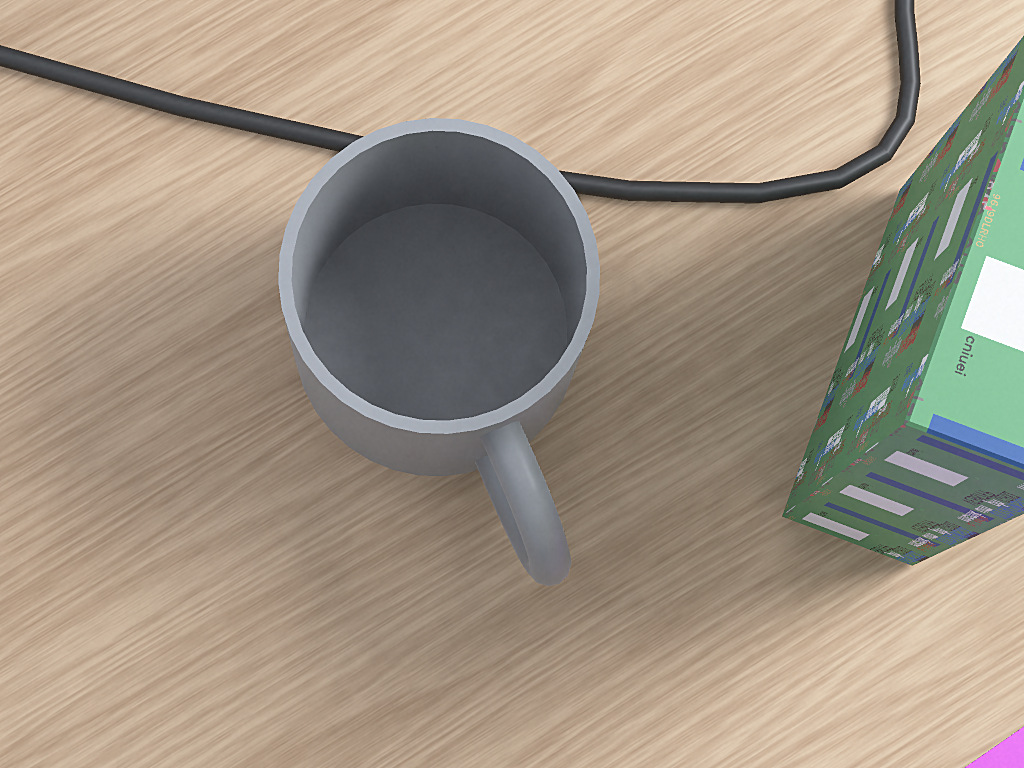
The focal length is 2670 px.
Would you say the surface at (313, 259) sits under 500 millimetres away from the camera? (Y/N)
N.
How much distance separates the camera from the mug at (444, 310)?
682 millimetres.
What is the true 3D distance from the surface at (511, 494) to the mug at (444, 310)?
86 millimetres.
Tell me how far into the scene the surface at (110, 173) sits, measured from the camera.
688 millimetres.
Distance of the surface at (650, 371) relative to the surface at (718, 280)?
30 millimetres.
